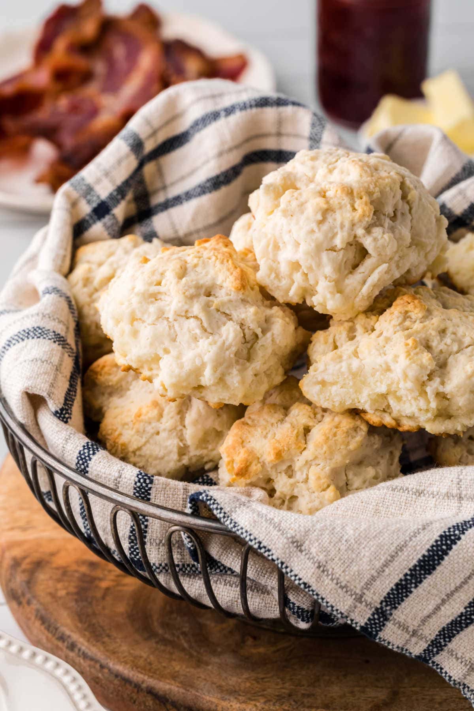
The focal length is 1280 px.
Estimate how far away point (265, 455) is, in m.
0.448
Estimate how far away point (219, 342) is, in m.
0.439
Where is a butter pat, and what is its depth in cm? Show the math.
Position in the image: (396, 113)
Edges: (369, 119), (428, 109)
Apparent size = sqrt((428 - 369)^2 + (119 - 109)^2) = 60 px
Real size: about 3.4 cm
Distance from the camera = focal length * real size / apparent size = 1280 * 3.4 / 60 = 72.5 cm
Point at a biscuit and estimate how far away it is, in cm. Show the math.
Position in the image: (200, 325)
Edges: (107, 289), (293, 360)
Apparent size = sqrt((293 - 107)^2 + (360 - 289)^2) = 199 px
Real size: about 7.0 cm
Distance from the camera = focal length * real size / apparent size = 1280 * 7.0 / 199 = 45.0 cm
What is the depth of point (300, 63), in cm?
95.6
